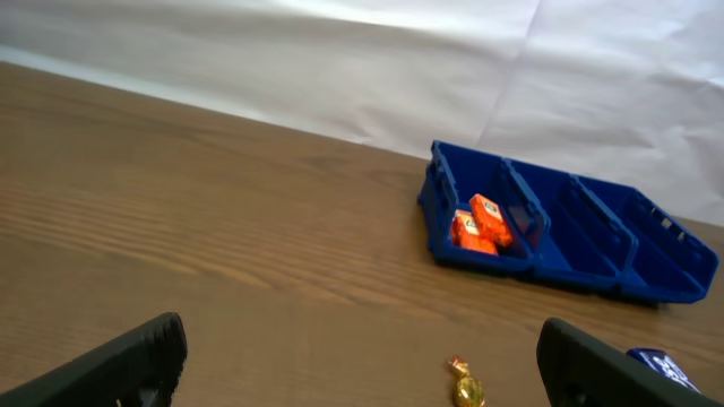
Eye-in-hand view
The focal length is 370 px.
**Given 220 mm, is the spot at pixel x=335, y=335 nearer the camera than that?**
no

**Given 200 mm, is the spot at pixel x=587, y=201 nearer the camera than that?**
no

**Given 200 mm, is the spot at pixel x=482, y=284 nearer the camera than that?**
no

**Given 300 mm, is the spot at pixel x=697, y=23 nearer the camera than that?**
no

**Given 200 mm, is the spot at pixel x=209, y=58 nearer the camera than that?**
no

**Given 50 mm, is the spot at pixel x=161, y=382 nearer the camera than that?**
no

